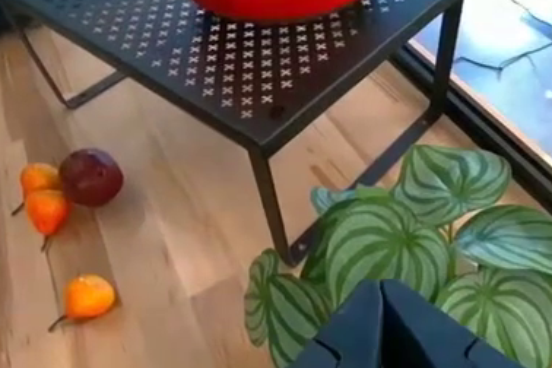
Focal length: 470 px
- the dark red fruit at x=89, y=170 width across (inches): 2
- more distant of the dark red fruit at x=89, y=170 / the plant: dark red fruit
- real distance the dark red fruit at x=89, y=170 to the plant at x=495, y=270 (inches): 13
